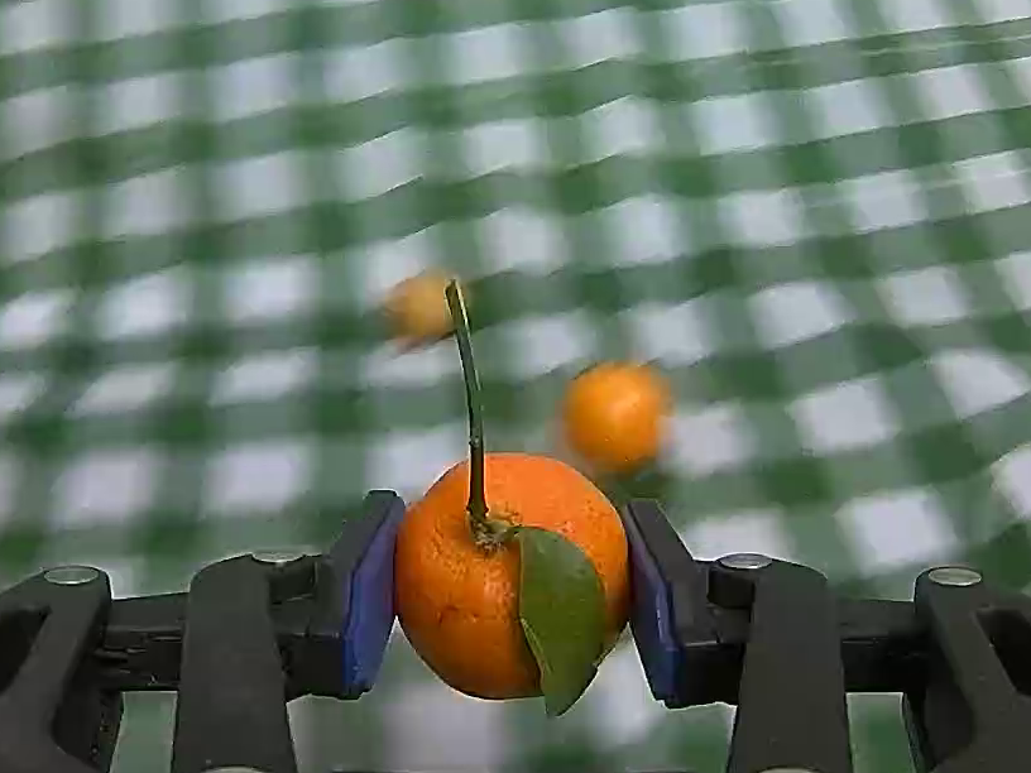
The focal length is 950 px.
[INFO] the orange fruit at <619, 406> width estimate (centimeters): 4
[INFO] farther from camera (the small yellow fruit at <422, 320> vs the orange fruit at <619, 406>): small yellow fruit
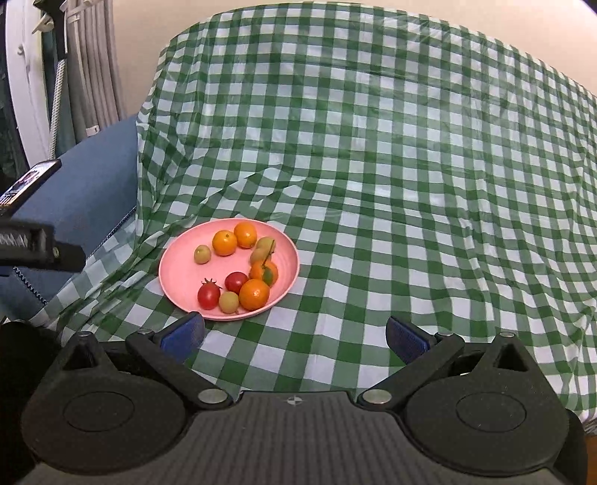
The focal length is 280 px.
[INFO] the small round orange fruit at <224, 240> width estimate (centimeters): 4
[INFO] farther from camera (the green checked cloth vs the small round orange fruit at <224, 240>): green checked cloth
